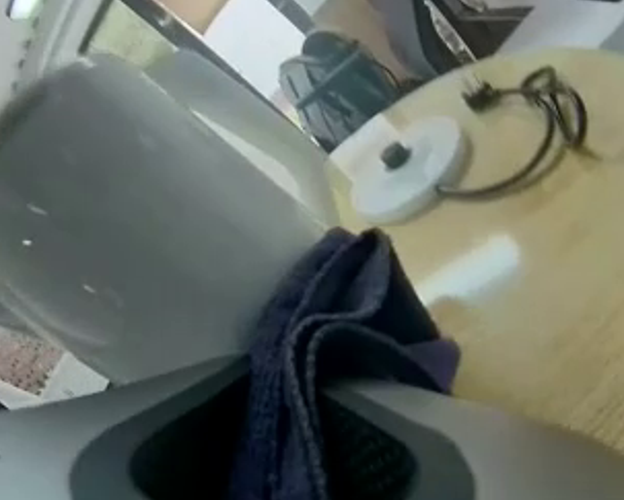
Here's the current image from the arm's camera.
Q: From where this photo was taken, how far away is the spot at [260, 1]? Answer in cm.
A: 196.3 cm.
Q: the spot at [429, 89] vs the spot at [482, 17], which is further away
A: The spot at [482, 17].
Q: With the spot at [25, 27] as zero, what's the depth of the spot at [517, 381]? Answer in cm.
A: -139.7 cm.
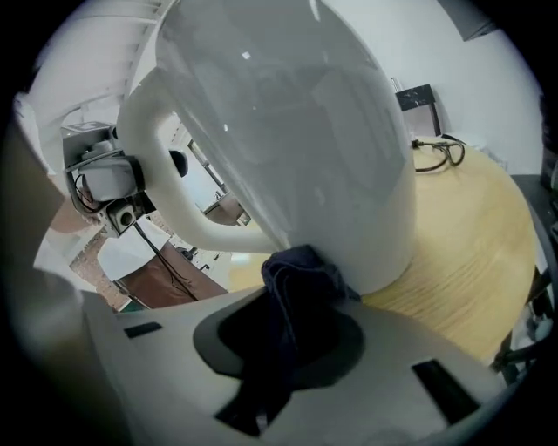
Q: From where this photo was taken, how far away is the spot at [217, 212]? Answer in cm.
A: 260.6 cm.
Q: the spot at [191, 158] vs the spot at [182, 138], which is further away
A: The spot at [191, 158].
